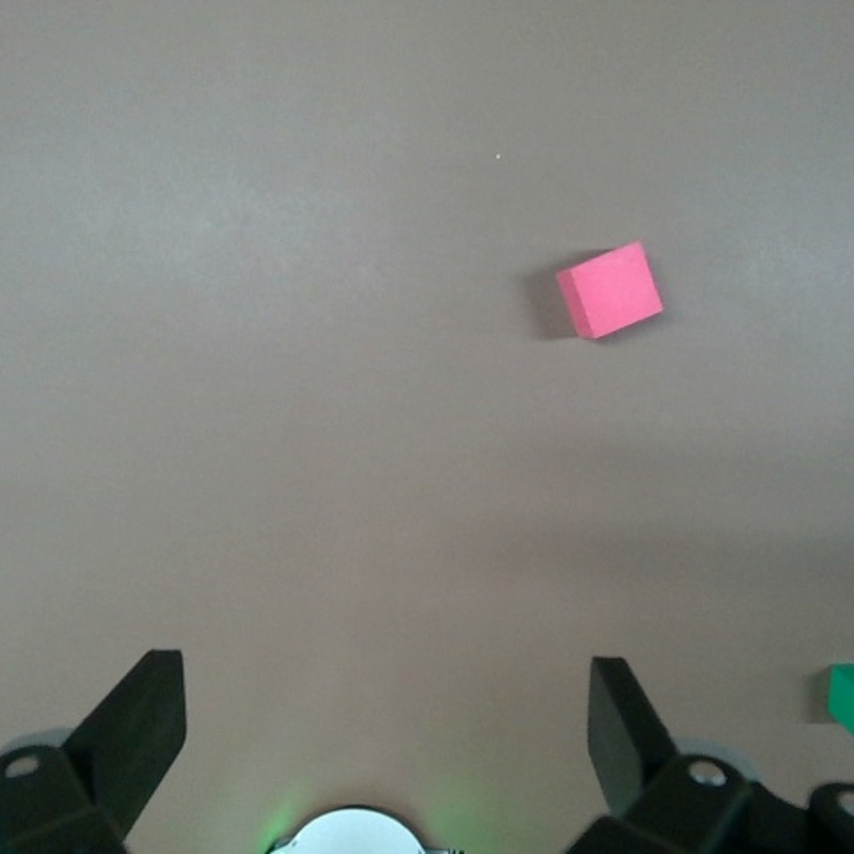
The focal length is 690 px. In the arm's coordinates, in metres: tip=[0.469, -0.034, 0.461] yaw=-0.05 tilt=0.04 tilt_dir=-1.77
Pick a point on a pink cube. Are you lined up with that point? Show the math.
Pink cube: pixel (609, 289)
Where the gripper would land: (422, 438)
Gap right in the image: about 0.152 m
Gap up in the image: about 0.125 m
Image right, in the arm's axes = (cos(yaw), sin(yaw)) = (cos(-0.05), sin(-0.05)) = (0.999, -0.050)
Image up, in the arm's axes = (-sin(yaw), cos(yaw)) = (0.050, 0.999)
Move = gap right * image right + gap up * image up = 0.152 * (0.999, -0.050) + 0.125 * (0.050, 0.999) = (0.158, 0.117) m
Goal = tip + move = (0.469, -0.034) + (0.158, 0.117) = (0.627, 0.083) m
Length of the move = sqrt(0.158^2 + 0.117^2) = 0.197 m
Lined up (within 0.02 m)? 0.197 >= 0.02, so no
